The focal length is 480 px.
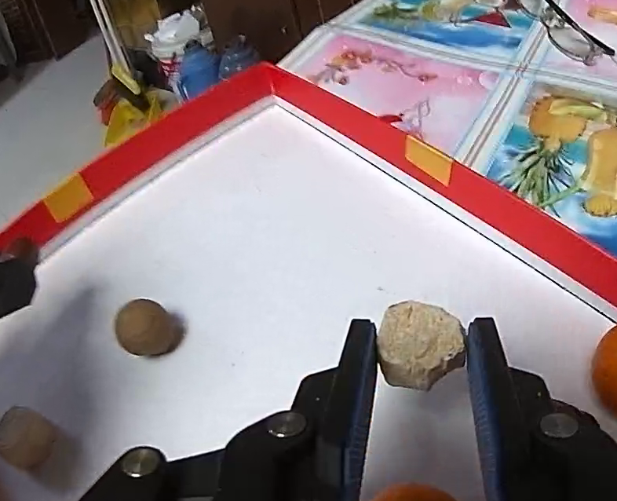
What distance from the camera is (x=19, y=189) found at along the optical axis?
184.8cm

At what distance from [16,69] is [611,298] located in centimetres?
407.7

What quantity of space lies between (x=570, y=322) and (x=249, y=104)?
197 millimetres

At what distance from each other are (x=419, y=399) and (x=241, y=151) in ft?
0.513

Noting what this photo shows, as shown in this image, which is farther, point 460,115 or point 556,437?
point 460,115

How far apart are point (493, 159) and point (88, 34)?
3628 millimetres

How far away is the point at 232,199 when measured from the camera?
224mm

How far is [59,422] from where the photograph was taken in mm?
167

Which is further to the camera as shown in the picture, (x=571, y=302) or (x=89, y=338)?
(x=89, y=338)

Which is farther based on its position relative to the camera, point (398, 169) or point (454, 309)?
point (398, 169)

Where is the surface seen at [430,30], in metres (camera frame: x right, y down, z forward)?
(0.082, -0.156, 0.310)

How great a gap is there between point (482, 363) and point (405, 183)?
123 millimetres

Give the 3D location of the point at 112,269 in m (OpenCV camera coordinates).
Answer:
(-0.092, 0.010, 0.212)

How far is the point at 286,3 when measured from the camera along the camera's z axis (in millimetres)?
1224

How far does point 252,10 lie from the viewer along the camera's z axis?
1.314 meters

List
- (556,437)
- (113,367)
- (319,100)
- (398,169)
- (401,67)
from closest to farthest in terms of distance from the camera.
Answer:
(556,437)
(113,367)
(398,169)
(319,100)
(401,67)

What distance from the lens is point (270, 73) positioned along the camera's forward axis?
0.825 feet

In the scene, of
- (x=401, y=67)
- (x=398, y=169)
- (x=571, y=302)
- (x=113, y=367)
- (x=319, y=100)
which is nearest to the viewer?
(x=571, y=302)

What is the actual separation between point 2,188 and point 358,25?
2.161 meters

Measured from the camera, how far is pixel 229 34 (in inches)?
56.92

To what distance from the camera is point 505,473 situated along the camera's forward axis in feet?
0.212

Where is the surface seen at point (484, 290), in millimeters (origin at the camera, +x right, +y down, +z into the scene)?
(62, 15, 164)

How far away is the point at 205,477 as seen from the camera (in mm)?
74
